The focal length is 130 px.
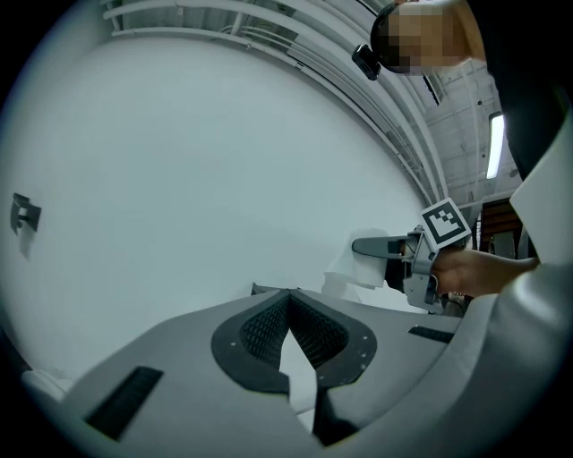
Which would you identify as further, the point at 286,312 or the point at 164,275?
the point at 164,275

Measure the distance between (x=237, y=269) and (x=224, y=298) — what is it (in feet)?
0.322

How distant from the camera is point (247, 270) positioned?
1.331 feet

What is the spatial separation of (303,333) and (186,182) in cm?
46.8

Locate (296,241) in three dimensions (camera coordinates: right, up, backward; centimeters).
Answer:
(3.6, -5.4, -50.5)

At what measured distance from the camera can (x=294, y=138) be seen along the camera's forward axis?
1.897 ft

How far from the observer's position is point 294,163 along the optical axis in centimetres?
55.3

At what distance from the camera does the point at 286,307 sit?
0.322 feet

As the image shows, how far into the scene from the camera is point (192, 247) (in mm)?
338

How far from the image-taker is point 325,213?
59.9cm

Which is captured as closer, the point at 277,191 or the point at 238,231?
the point at 238,231

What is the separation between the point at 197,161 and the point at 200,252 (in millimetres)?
294

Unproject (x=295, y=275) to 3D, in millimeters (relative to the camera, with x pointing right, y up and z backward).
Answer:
(33, -177, -485)

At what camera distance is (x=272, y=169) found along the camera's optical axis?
49.8 cm

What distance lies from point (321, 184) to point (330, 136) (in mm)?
399

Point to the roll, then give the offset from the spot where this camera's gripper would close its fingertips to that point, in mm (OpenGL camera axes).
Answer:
[368,272], offset (138, -27, -105)

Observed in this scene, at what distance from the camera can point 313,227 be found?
21.86 inches
